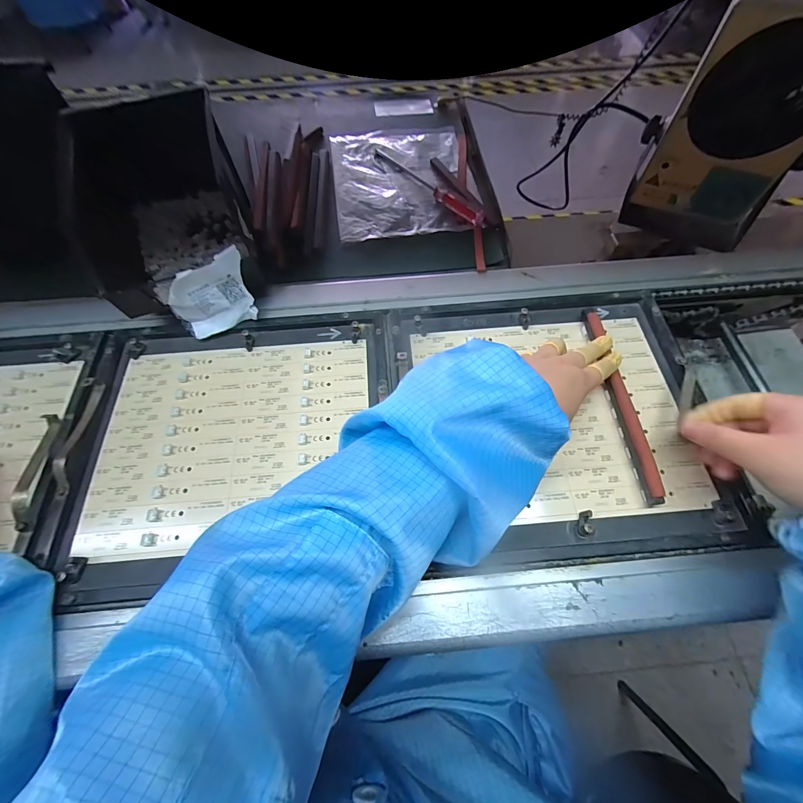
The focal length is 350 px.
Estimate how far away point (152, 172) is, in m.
0.333
